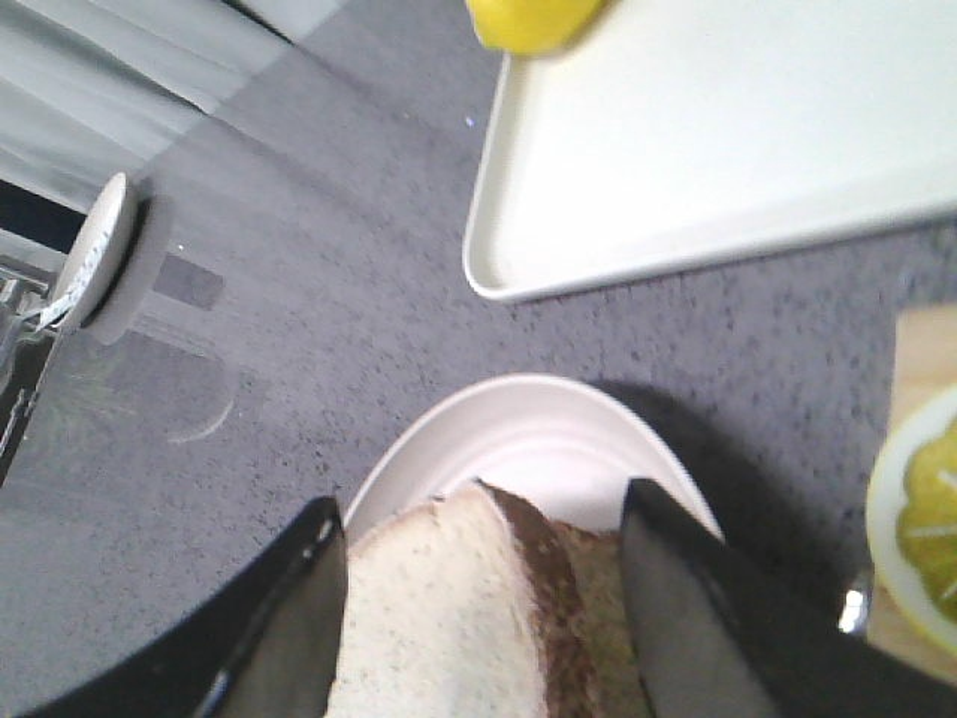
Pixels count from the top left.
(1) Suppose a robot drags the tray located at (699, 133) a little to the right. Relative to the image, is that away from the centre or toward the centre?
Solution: away from the centre
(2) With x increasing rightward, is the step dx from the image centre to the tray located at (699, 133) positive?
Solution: yes
